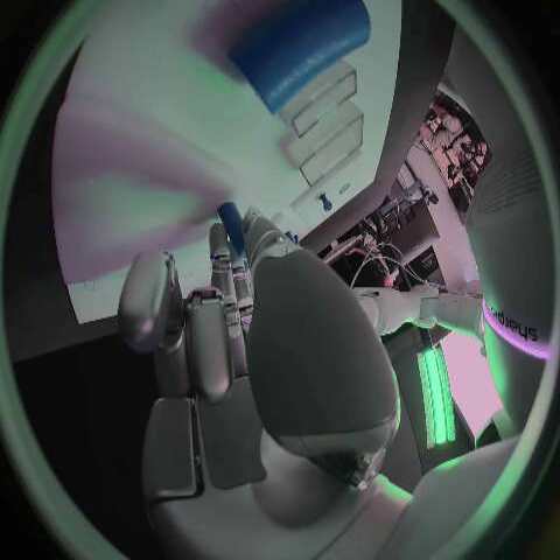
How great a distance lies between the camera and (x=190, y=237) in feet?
0.457

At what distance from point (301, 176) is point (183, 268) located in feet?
0.544

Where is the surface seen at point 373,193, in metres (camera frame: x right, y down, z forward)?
(0.271, -0.191, 0.362)

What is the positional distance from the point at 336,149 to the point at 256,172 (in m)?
0.075

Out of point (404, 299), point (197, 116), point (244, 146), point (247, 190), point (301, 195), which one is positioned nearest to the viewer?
point (197, 116)

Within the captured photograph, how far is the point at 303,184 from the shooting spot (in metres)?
0.174

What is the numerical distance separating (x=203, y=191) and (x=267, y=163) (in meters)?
0.056

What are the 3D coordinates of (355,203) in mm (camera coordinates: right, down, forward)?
(203, -154, 356)

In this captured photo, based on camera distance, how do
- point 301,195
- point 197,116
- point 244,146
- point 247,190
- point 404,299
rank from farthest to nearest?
1. point 404,299
2. point 301,195
3. point 247,190
4. point 244,146
5. point 197,116

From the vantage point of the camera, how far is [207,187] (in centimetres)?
10.5

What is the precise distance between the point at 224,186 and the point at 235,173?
0.012m

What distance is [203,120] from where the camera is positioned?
2.58 inches

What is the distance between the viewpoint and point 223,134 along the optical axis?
0.261 ft

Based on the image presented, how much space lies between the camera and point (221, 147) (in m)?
0.085

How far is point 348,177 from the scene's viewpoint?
8.05 inches

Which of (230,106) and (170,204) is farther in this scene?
(170,204)

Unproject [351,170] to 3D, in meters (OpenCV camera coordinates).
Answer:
(0.109, -0.125, 0.191)

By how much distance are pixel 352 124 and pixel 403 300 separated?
0.450 meters

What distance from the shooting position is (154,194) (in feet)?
0.260

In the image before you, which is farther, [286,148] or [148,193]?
[286,148]

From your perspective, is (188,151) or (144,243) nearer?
(188,151)

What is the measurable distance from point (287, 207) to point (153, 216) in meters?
0.155

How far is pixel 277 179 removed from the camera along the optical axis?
142mm
